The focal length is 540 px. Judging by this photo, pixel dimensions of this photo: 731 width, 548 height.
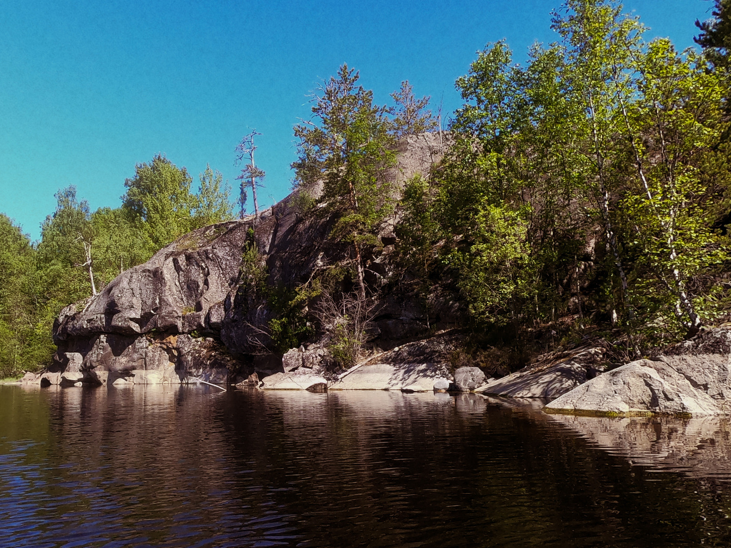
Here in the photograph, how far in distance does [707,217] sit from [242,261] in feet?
159

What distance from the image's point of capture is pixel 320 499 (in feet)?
34.9

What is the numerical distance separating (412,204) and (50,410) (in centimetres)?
3107

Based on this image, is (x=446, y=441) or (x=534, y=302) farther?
(x=534, y=302)

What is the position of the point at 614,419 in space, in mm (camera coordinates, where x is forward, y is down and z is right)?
(20603, 5402, 9107)

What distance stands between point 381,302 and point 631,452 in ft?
112

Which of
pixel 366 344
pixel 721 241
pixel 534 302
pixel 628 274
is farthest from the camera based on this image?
pixel 366 344

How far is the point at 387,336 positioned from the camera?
4706 centimetres

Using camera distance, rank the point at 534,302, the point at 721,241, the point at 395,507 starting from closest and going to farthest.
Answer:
the point at 395,507
the point at 721,241
the point at 534,302

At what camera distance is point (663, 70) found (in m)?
24.4

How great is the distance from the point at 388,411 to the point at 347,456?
35.8 ft

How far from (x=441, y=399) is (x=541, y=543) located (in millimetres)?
23134

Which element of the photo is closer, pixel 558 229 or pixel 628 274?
pixel 628 274

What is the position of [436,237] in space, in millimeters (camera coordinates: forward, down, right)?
(44534, -2926, 5621)

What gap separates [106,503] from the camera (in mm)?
10369

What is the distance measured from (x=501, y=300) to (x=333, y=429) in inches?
751

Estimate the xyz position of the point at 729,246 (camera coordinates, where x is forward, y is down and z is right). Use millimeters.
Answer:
(22734, -1077, 14334)

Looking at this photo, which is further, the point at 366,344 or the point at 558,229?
the point at 366,344

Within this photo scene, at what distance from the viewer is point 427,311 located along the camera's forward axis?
4480cm

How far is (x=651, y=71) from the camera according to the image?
80.9 ft

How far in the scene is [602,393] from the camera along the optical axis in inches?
883

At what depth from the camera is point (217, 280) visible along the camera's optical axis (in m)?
64.0

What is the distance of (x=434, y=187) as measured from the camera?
48334 mm
